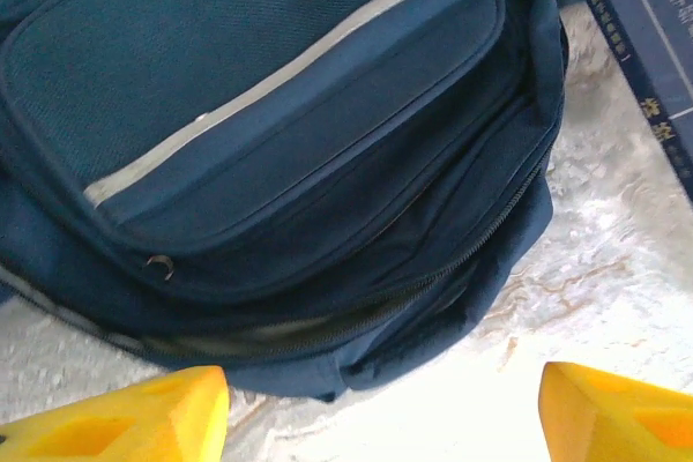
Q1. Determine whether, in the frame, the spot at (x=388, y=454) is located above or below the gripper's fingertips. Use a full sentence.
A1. The spot at (x=388, y=454) appears below the gripper's fingertips in the frame.

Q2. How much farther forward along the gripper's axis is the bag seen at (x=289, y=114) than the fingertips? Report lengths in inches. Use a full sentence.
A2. In the pointing direction, the distance still to close between the jaws and the bag seen at (x=289, y=114) is 5.8in.

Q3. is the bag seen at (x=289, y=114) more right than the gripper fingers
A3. no

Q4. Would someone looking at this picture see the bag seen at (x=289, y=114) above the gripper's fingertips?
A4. Yes.

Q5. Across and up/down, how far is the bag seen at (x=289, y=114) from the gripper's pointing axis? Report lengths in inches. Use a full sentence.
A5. Aligning the claw with the bag seen at (x=289, y=114) in the tool frame takes 1.7in to the left and 0.9in up.

